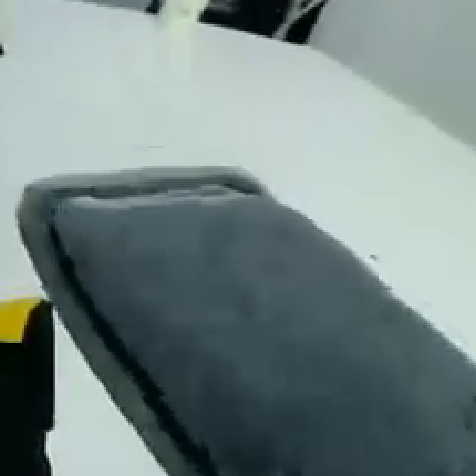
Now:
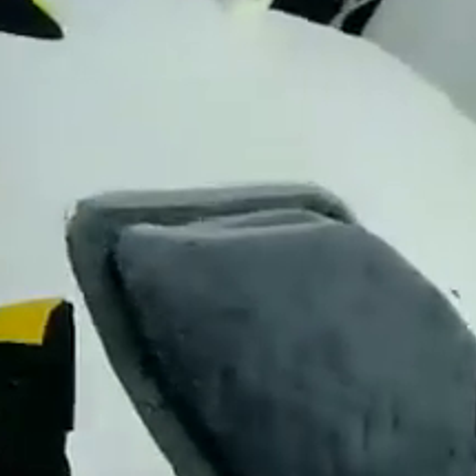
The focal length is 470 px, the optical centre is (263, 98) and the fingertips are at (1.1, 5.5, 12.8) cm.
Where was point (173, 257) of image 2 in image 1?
[105, 222]
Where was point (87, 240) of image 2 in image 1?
[36, 218]
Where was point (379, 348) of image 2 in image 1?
[307, 313]
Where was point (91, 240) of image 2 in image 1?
[40, 218]
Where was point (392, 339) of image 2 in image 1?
[318, 304]
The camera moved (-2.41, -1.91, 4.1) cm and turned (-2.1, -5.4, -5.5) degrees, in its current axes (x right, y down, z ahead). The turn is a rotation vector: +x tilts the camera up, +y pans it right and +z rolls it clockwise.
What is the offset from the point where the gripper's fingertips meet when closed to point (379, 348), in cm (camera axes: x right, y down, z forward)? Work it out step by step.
Same point in image 1: (307, 313)
Lens distortion: too large to triangulate
Depth ≈ 17.8 cm
Right of the camera ≈ 5.0 cm
Down from the camera ≈ 10.8 cm
From the fingertips = (right, down, depth) − fingertips = (5.0, 10.8, 17.8) − (1.1, 5.5, 12.8) = (3.9, 5.3, 5.0) cm
Between the fingers? no
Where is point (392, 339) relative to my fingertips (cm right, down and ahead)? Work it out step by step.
Same point in image 1: (318, 304)
Lens distortion: too large to triangulate
Depth ≈ 18.5 cm
Right of the camera ≈ 5.8 cm
Down from the camera ≈ 10.8 cm
From the fingertips = (right, down, depth) − fingertips = (5.8, 10.8, 18.5) − (1.1, 5.5, 12.8) = (4.7, 5.3, 5.7) cm
Between the fingers? no
